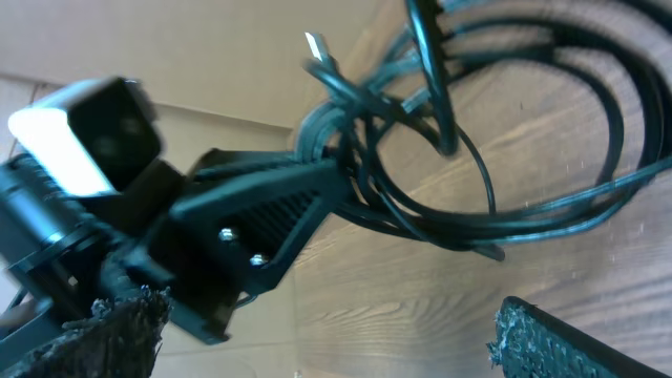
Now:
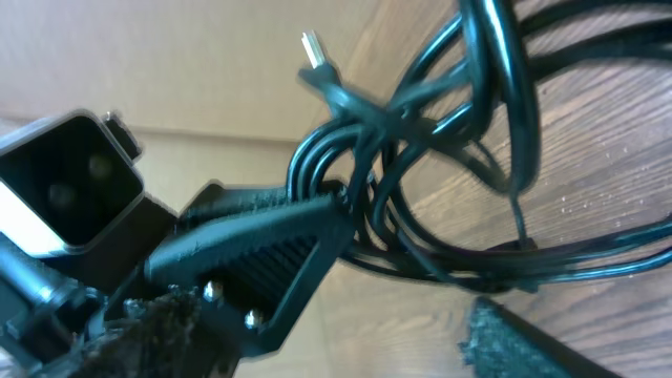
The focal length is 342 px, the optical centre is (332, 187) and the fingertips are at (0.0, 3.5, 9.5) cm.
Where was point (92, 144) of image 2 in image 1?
[123, 104]
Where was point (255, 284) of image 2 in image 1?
[262, 230]
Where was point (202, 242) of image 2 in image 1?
[225, 191]
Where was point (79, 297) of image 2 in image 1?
[86, 241]
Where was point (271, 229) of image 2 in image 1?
[284, 183]
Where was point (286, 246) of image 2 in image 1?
[292, 199]
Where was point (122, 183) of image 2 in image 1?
[144, 140]
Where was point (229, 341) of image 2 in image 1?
[235, 278]
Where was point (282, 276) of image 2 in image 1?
[286, 224]
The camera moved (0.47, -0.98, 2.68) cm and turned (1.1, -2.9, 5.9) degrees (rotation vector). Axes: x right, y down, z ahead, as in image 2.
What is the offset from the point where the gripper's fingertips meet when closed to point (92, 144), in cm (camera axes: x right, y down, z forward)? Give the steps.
In image 1: (123, 104)
Lens distortion: small
Corrected for the turn = (123, 104) rotated by (-1.1, 2.9, -5.9) degrees = (140, 134)
Parallax in x = 140 - 92 = 48 px
Pixels from centre = 140 - 332 = -192 px
Depth = (focal length * move right - pixels from centre * move ahead) / parallax = (342 * 0.47 - (-192) * 2.68) / 48 = (160.74 - (-514.56)) / 48 = 675.3 / 48 = 14.1 cm
Right of the camera = (x - centre x) * depth / focal length = (92 - 332) * 14.1 / 342 = -9.9 cm
Down from the camera = (y - centre y) * depth / focal length = (144 - 187) * 14.1 / 342 = -1.8 cm
From the fingertips = (right, down, depth) - fingertips = (-9.9, -1.8, 14.1) - (0.0, 3.5, 9.5) = (-9.9, -5.3, 4.6) cm
If I closed now, would that point be between the fingertips? no
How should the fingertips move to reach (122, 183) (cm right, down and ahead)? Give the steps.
In image 1: (144, 140)
Lens distortion: small
Corrected for the turn = (144, 140) rotated by (-1.1, 2.9, -5.9) degrees = (163, 166)
Parallax in x = 163 - 122 = 41 px
Pixels from centre = 163 - 332 = -169 px
Depth = (focal length * move right - pixels from centre * move ahead) / parallax = (342 * 0.47 - (-169) * 2.68) / 41 = (160.74 - (-452.92)) / 41 = 613.66 / 41 = 15.0 cm
Right of the camera = (x - centre x) * depth / focal length = (122 - 332) * 15.0 / 342 = -9.2 cm
Down from the camera = (y - centre y) * depth / focal length = (183 - 187) * 15.0 / 342 = -0.2 cm
From the fingertips = (right, down, depth) - fingertips = (-9.2, -0.2, 15.0) - (0.0, 3.5, 9.5) = (-9.2, -3.7, 5.5) cm
If I closed now, would that point be between the fingertips? no
